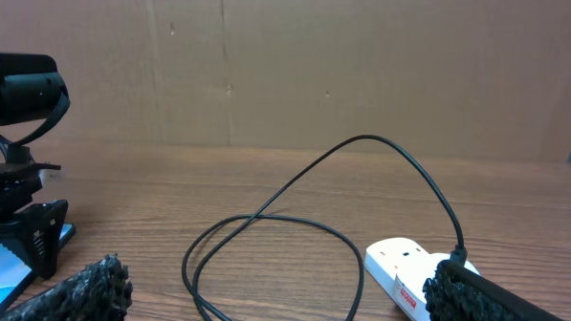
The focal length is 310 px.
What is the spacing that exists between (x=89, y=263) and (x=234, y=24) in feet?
1.430

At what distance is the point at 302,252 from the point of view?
14.40 inches

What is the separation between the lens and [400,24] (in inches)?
20.78

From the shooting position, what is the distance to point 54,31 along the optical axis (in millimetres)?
586

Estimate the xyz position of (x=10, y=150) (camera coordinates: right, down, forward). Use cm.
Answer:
(-29.3, -1.1, 32.7)

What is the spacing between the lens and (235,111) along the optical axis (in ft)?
2.040

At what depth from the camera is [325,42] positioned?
552mm

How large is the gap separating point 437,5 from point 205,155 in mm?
487

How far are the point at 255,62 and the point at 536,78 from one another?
497 millimetres

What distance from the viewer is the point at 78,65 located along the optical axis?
610 mm

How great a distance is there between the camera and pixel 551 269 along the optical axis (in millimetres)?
344

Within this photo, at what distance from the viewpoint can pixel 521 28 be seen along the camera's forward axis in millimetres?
510

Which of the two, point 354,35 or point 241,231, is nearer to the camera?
point 241,231

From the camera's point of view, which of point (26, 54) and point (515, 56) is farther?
point (515, 56)

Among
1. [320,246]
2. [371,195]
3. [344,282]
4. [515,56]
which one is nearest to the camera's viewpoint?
[344,282]

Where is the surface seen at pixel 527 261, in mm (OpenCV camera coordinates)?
(279, 116, 355)

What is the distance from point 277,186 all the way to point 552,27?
0.519 meters

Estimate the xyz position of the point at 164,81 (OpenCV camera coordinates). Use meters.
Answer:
(-0.239, -0.155, 0.608)

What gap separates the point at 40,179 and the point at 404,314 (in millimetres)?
400

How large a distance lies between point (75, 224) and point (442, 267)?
1.504ft

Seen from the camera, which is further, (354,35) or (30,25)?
(30,25)

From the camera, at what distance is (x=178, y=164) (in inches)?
22.35

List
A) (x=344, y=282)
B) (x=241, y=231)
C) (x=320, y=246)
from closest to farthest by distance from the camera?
(x=344, y=282) → (x=320, y=246) → (x=241, y=231)
